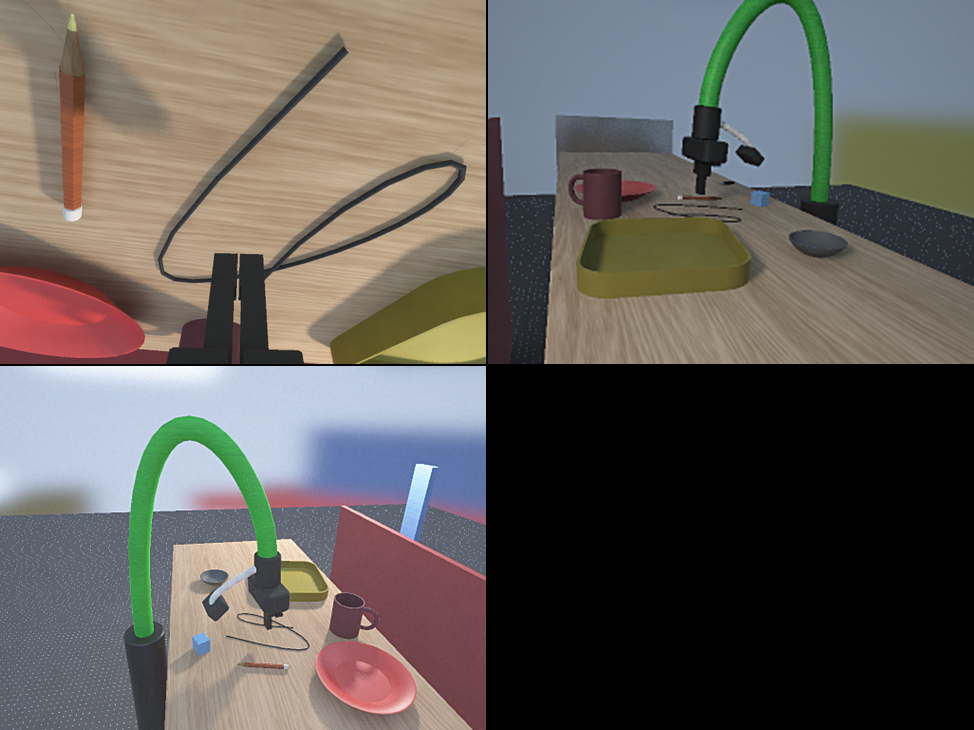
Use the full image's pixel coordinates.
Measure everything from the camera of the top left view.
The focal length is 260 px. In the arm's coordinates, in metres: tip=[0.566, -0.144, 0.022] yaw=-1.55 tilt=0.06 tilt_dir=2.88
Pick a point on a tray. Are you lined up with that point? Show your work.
Tray: at (421, 319)
Spot straight below the gripper: (241, 208)
Offset right in the picture ~ 0.141 m
Offset up in the picture ~ -0.092 m
Picture right, in the arm's axes = (cos(yaw), sin(yaw)) = (cos(-1.55), sin(-1.55)) = (0.021, -1.000)
Picture up, in the arm's axes = (-sin(yaw), cos(yaw)) = (1.000, 0.021)
Move = offset right * picture right + offset up * picture up = 0.141 * (0.021, -1.000) + (-0.092) * (1.000, 0.021) = (-0.089, -0.143) m
Target = tip + move = (0.566, -0.144) + (-0.089, -0.143) = (0.477, -0.287) m
Distance to move = sqrt((-0.089)**2 + (-0.143)**2) = 0.168 m
Lined up (within 0.02 m)? 0.168 >= 0.02, so no
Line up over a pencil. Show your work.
Pencil: at (72, 121)
Spot straight below the gripper: (241, 208)
Offset right in the picture ~ -0.072 m
Offset up in the picture ~ 0.059 m
Picture right, in the arm's axes = (cos(yaw), sin(yaw)) = (cos(-1.55), sin(-1.55)) = (0.021, -1.000)
Picture up, in the arm's axes = (-sin(yaw), cos(yaw)) = (1.000, 0.021)
Move = offset right * picture right + offset up * picture up = -0.072 * (0.021, -1.000) + 0.059 * (1.000, 0.021) = (0.057, 0.073) m
Target = tip + move = (0.566, -0.144) + (0.057, 0.073) = (0.623, -0.071) m
Distance to move = sqrt(0.057**2 + 0.073**2) = 0.093 m
Already lined up (within 0.02 m)? 0.093 >= 0.02, so no
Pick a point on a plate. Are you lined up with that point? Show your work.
Plate: at (61, 316)
Spot straight below the gripper: (241, 208)
Offset right in the picture ~ -0.173 m
Offset up in the picture ~ -0.163 m
Picture right, in the arm's axes = (cos(yaw), sin(yaw)) = (cos(-1.55), sin(-1.55)) = (0.021, -1.000)
Picture up, in the arm's axes = (-sin(yaw), cos(yaw)) = (1.000, 0.021)
Move = offset right * picture right + offset up * picture up = -0.173 * (0.021, -1.000) + (-0.163) * (1.000, 0.021) = (-0.167, 0.170) m
Target = tip + move = (0.566, -0.144) + (-0.167, 0.170) = (0.399, 0.026) m
Distance to move = sqrt((-0.167)**2 + 0.170**2) = 0.238 m
Lined up (within 0.02 m)? 0.238 >= 0.02, so no
